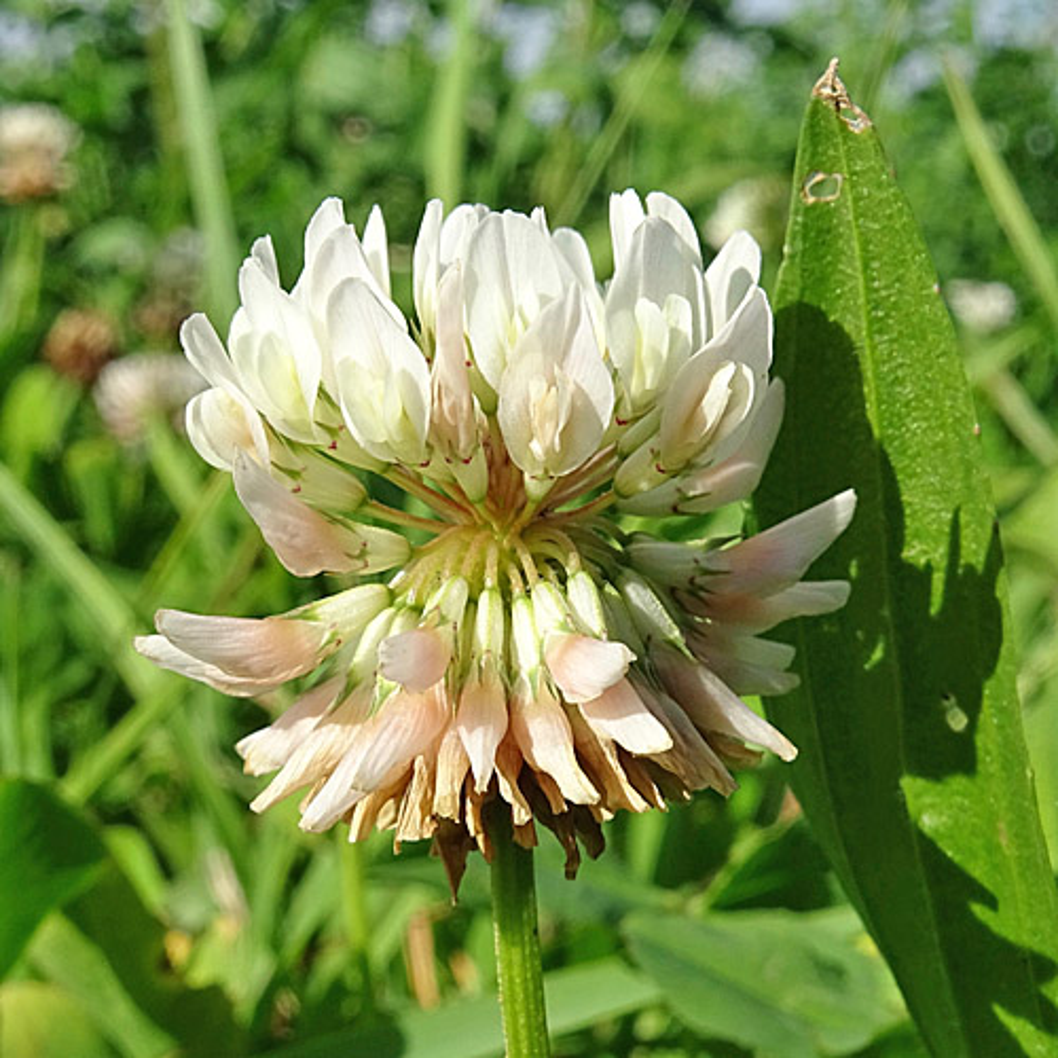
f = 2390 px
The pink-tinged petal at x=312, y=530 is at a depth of 8 cm.
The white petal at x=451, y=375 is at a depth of 7 cm.
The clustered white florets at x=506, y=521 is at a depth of 8 cm.
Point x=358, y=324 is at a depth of 7 cm.
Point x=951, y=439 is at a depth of 8 cm.
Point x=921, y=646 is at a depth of 8 cm.
